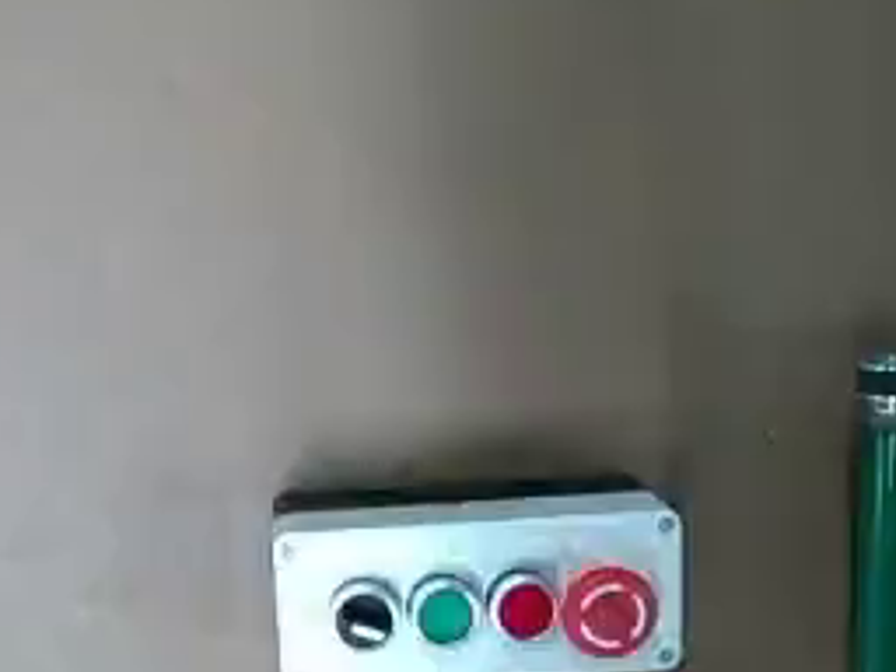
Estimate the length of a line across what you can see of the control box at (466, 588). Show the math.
Physical span ≈ 16.9 cm
Edge pixels: (274, 597), (680, 580)
Apparent span = sqrt((680 - 274)^2 + (597 - 580)^2) = 406 px
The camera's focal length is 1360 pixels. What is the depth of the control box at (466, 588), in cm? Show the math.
Depth = focal length * physical span / apparent span = 1360 * 16.9 / 406 = 56.6 cm
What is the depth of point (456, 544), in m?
0.566
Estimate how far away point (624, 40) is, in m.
0.590
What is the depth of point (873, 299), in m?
0.611
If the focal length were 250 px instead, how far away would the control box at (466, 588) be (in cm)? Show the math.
Depth = focal length * physical span / apparent span = 250 * 16.9 / 406 = 10.4 cm
